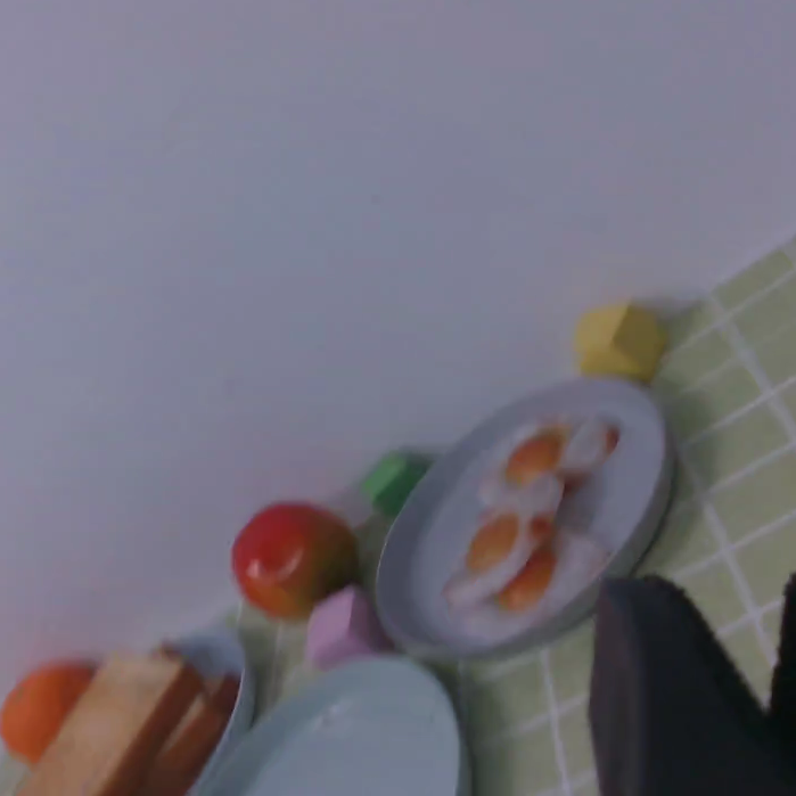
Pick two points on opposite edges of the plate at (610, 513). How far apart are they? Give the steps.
Real size ≈ 17.1 cm
Opposite edges: (390, 635), (662, 417)
Size in pixels = √((662 - 390)² + (635 - 417)²) = 349 px
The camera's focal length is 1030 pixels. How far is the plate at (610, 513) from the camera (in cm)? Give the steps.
Depth = focal length · real size / size in pixels = 1030 · 17.1 / 349 = 50.5 cm
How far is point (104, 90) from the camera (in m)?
0.55
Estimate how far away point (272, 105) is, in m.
0.55
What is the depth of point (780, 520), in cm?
41.7
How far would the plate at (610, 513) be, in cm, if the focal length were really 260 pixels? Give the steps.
Depth = focal length · real size / size in pixels = 260 · 17.1 / 349 = 12.7 cm
